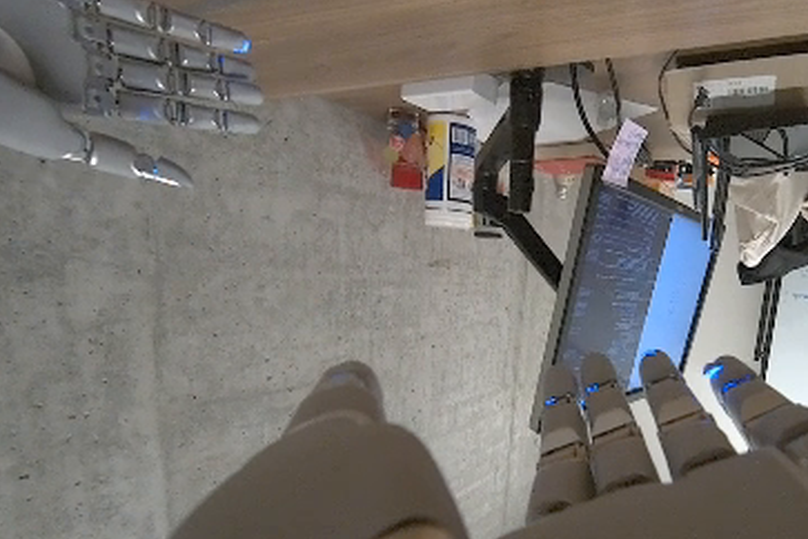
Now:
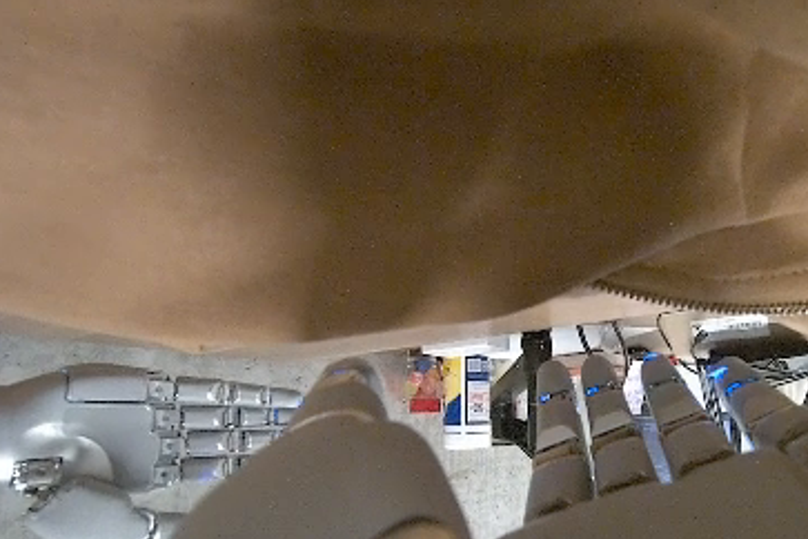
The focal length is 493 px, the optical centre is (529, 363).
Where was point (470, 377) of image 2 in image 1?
[455, 149]
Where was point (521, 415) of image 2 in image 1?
[505, 189]
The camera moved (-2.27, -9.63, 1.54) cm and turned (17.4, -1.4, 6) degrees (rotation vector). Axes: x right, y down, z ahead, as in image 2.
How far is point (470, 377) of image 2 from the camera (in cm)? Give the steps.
Same point in image 1: (455, 149)
Lens distortion: small, but non-square pixels can throw off triangulation
Depth ≈ 111.7 cm
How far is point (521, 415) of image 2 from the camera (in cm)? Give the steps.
Same point in image 1: (505, 189)
Lens distortion: small, but non-square pixels can throw off triangulation
Depth ≈ 95.1 cm
